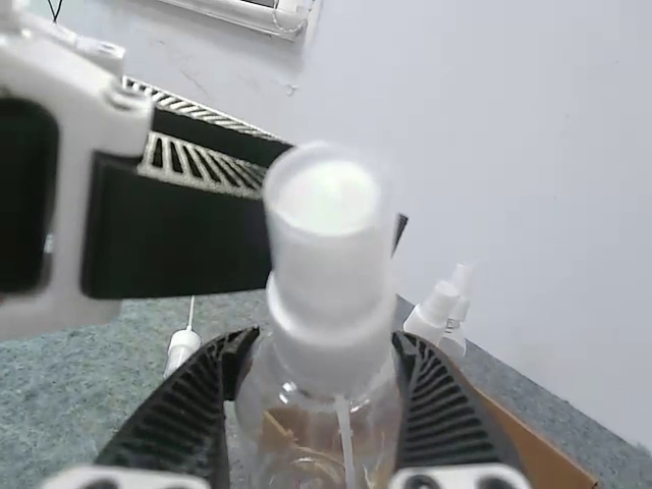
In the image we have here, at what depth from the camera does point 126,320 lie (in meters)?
0.40

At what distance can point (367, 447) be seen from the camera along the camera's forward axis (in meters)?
0.11

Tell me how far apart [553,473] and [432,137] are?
35.1 cm

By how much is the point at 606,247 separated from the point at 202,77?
65.9 centimetres

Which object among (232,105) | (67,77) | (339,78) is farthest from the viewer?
(232,105)

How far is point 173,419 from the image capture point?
0.09 meters

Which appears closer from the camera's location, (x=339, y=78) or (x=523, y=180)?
(x=523, y=180)

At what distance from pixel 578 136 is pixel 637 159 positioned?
0.05m

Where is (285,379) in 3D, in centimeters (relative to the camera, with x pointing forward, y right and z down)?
(10.7, -1.2, 3.1)

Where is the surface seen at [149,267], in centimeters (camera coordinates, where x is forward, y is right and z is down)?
(7.6, -3.1, 0.4)

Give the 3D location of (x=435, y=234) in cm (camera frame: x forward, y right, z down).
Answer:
(53.9, 11.7, -1.2)

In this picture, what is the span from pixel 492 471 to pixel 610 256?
418 mm

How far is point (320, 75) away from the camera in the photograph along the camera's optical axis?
2.019 feet

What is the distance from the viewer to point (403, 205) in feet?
1.84

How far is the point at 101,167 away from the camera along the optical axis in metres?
0.07

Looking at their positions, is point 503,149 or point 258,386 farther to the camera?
point 503,149

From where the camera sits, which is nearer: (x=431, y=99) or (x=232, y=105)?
(x=431, y=99)

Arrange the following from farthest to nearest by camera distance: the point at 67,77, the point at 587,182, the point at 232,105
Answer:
the point at 232,105 > the point at 587,182 > the point at 67,77

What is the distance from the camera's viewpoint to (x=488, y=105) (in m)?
0.48

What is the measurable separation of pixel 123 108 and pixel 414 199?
0.50m

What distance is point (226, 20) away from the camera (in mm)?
688

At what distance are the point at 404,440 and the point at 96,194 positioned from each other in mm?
70

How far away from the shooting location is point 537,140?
0.45 meters
